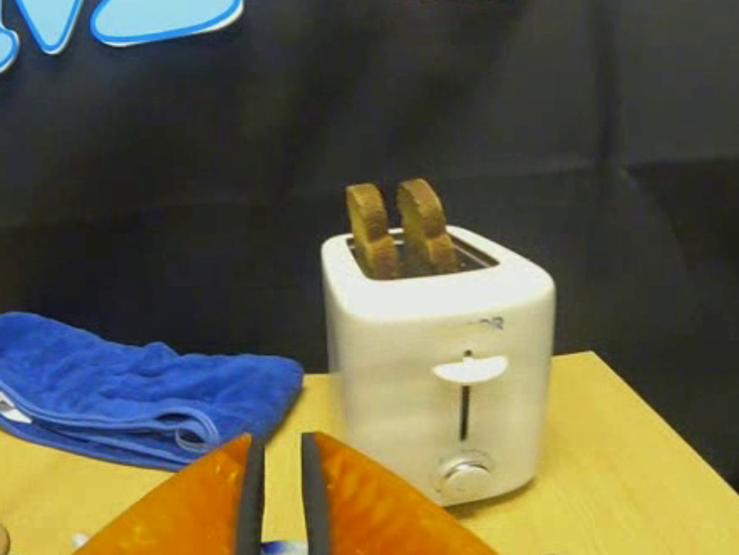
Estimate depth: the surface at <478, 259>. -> 35.5 cm.
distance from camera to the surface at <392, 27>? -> Roughly 44.0 cm.
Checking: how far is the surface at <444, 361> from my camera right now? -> That's 26.3 cm.
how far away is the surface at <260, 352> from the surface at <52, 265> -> The distance is about 24.1 cm.
